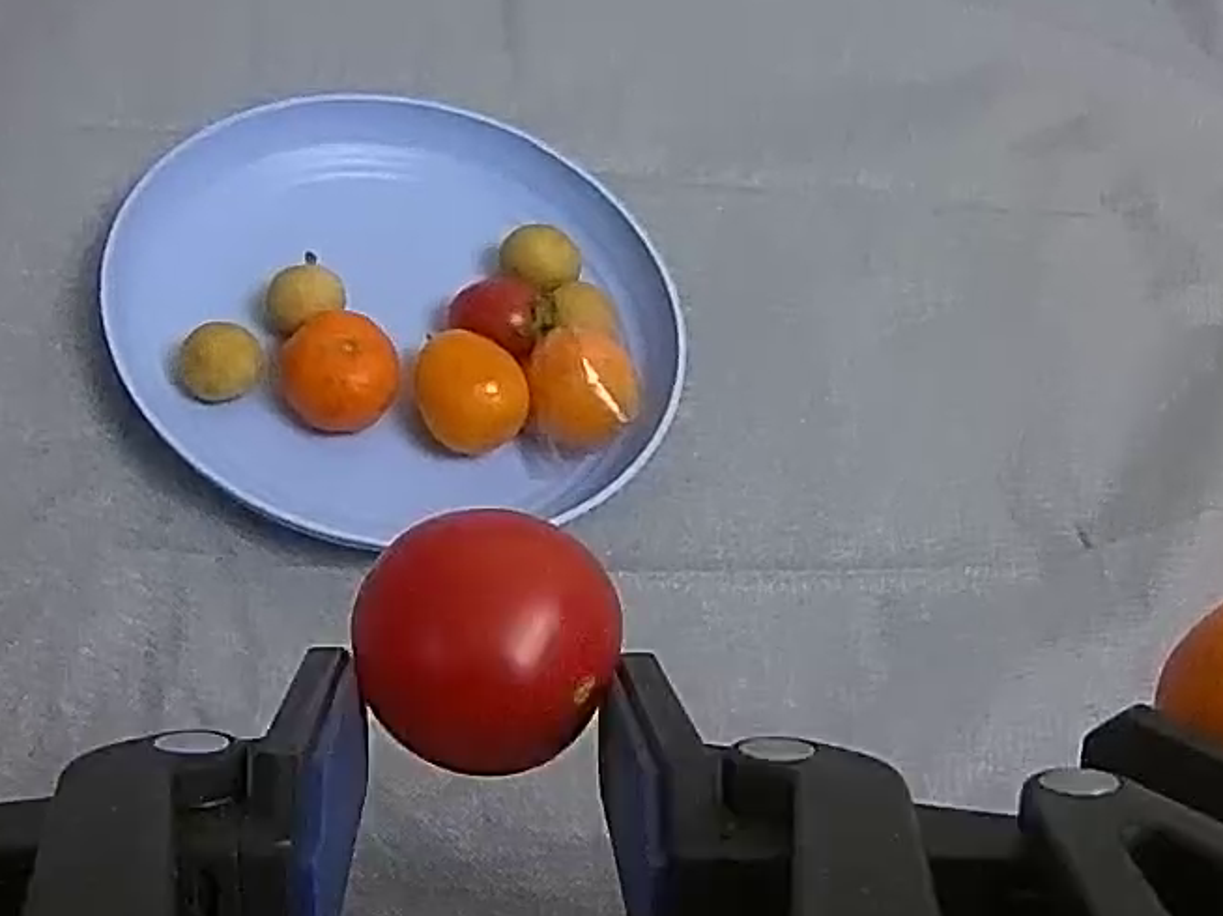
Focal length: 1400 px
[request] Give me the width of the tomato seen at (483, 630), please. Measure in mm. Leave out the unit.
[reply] 28
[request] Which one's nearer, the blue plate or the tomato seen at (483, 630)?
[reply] tomato
